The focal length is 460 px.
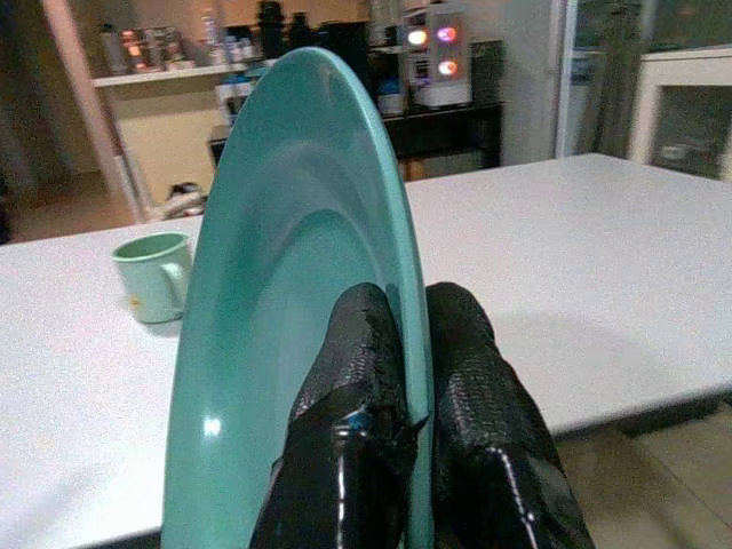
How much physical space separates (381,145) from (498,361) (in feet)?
0.14

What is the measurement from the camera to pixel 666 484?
978mm

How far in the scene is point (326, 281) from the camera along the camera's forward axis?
149 millimetres

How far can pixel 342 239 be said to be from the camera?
0.453 feet

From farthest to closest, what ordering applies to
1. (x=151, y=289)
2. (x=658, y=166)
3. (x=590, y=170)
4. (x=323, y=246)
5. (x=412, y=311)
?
(x=658, y=166) > (x=590, y=170) > (x=151, y=289) > (x=323, y=246) > (x=412, y=311)

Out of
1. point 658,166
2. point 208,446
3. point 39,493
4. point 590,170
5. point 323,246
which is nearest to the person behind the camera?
point 323,246

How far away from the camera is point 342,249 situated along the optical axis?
13.8 cm

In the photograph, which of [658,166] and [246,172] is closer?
[246,172]

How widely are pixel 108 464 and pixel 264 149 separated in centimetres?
25.9

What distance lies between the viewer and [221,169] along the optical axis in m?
0.20

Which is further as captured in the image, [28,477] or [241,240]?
[28,477]

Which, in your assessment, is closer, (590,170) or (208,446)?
(208,446)

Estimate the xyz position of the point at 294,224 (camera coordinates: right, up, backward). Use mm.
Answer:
(-27, 17, -173)

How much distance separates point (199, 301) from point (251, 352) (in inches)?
1.47

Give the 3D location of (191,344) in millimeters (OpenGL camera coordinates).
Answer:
(-84, -36, -224)

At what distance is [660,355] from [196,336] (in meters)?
0.34

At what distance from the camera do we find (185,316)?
0.735 ft

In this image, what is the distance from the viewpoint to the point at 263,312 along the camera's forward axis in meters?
0.20

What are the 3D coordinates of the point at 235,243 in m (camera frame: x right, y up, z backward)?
(-0.059, 0.012, -0.209)

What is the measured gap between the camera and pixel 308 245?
0.16 meters

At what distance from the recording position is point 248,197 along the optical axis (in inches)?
7.64

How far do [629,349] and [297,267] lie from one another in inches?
12.15
